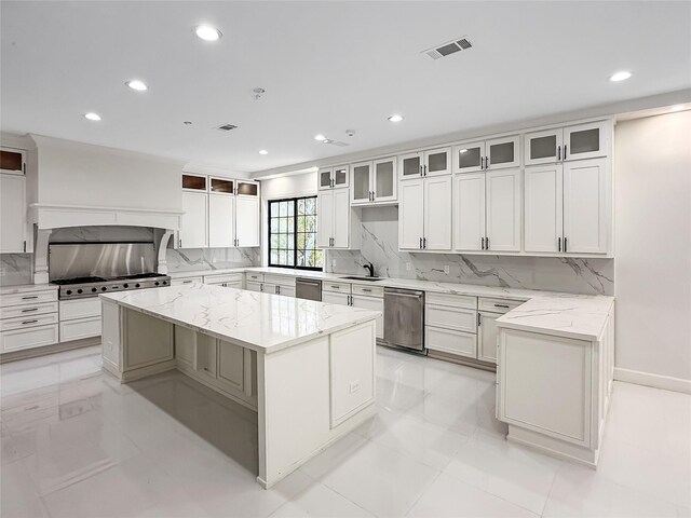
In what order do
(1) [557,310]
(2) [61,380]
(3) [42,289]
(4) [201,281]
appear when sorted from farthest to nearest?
(4) [201,281], (3) [42,289], (2) [61,380], (1) [557,310]

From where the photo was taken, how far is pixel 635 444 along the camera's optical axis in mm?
2545

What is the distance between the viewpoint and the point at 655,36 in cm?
224

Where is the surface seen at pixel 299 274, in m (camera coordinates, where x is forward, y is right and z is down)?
(5.82, -0.72, 0.24)

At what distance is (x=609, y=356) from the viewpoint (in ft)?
10.7

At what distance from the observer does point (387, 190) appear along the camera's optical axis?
500 centimetres

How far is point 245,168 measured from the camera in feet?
21.5

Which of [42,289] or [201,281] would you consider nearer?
[42,289]

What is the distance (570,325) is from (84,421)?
11.9ft

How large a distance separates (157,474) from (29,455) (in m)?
0.94

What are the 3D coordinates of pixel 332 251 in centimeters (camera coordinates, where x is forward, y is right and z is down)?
(604, -22, -11)

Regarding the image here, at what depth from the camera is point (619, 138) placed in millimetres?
3623

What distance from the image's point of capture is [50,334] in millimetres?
4480

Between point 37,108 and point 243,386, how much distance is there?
10.4ft

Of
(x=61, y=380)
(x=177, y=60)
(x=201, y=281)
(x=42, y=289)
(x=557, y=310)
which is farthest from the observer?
(x=201, y=281)

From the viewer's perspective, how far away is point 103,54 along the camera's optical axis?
8.00 feet

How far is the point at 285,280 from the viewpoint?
598 centimetres

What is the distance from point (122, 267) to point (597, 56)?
6000 mm

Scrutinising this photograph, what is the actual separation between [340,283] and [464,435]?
2800 mm

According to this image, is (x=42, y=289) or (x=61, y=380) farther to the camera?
(x=42, y=289)

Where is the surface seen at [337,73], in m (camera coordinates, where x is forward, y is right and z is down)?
(2.75, -0.06, -1.37)

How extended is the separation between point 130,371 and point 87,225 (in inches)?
90.1

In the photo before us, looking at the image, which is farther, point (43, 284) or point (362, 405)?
point (43, 284)
